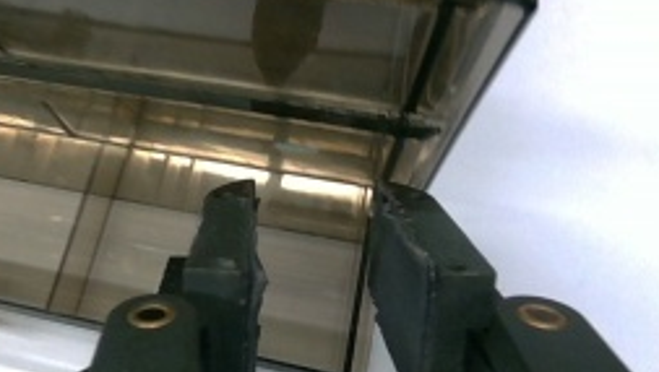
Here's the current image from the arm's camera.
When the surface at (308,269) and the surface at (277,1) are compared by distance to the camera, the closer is the surface at (277,1).
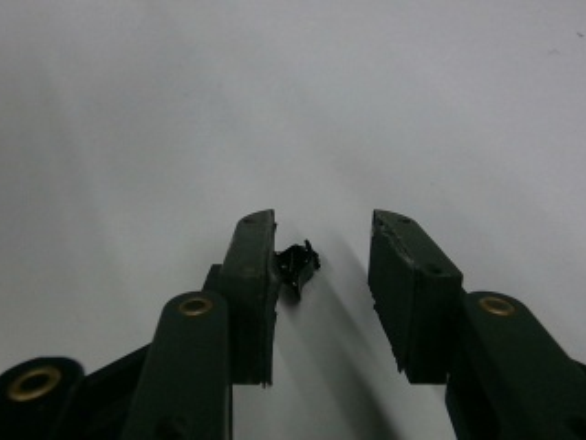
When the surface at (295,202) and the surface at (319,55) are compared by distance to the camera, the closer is the surface at (295,202).
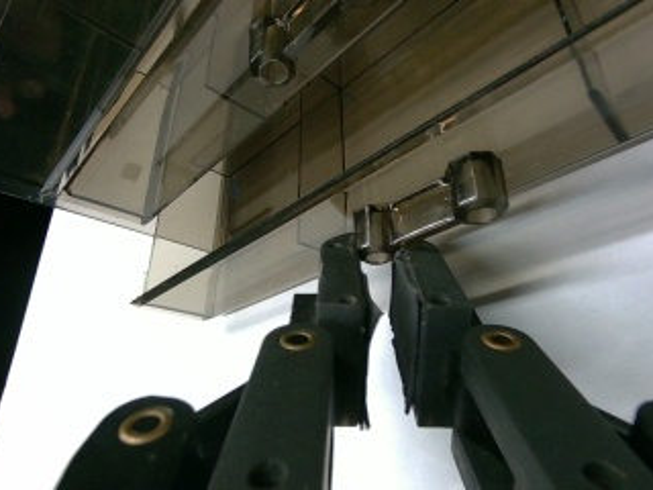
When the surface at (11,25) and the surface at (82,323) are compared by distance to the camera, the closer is the surface at (11,25).
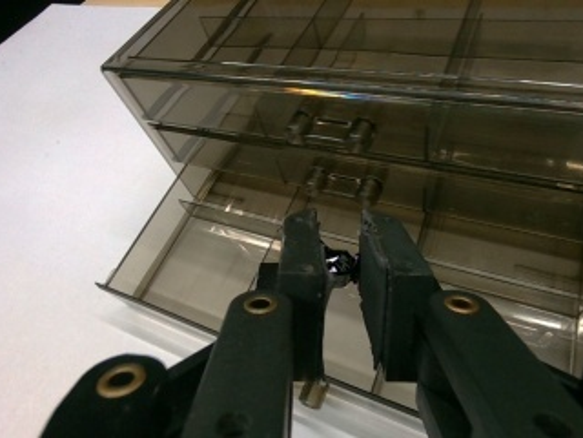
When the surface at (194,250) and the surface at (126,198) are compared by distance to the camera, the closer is the surface at (194,250).
